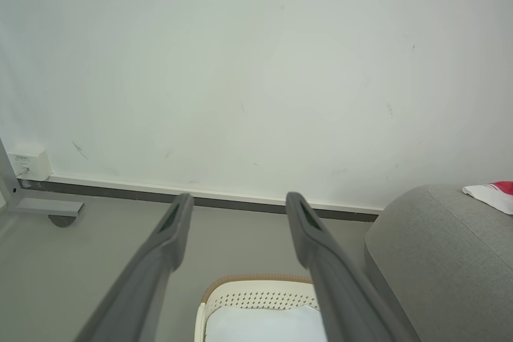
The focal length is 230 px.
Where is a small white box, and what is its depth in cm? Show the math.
Position in the image: (30, 161)
Opposite edges: (25, 146), (35, 180)
Size in the image = √((35 - 25)² + (180 - 146)²) = 35 px
Physical size ≈ 10.5 cm
Distance = focal length × physical size / size in the image = 230 × 10.5 / 35 = 69.0 cm
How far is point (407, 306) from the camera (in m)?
0.50
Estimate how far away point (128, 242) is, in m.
0.67
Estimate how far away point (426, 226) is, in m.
0.49
